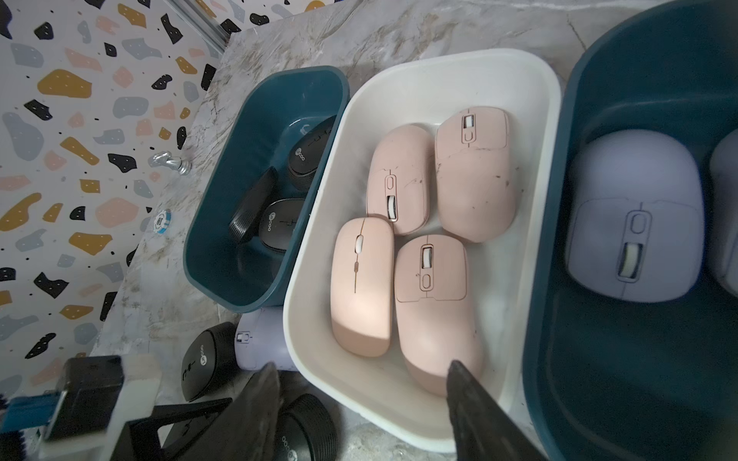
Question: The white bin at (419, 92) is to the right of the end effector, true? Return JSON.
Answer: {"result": true}

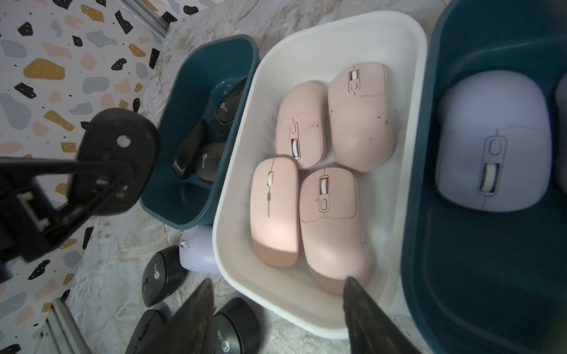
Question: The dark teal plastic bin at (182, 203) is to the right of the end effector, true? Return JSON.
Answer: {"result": false}

